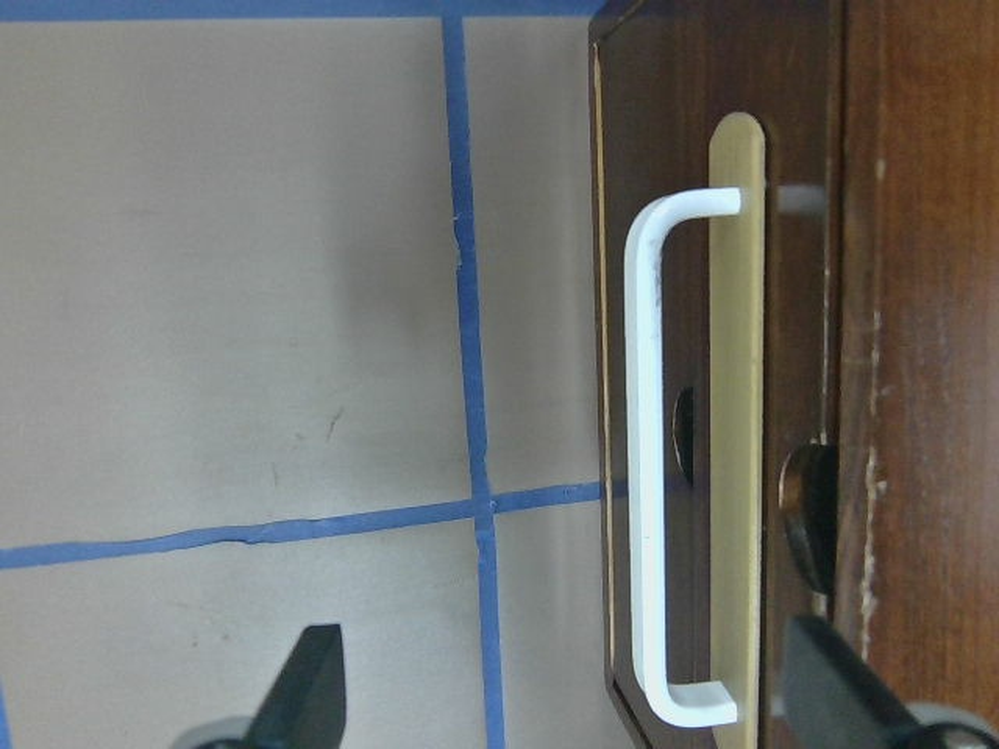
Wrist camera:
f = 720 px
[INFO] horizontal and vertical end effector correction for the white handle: 0.046 metres to the right, 0.053 metres down.
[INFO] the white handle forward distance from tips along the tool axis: 0.062 metres.
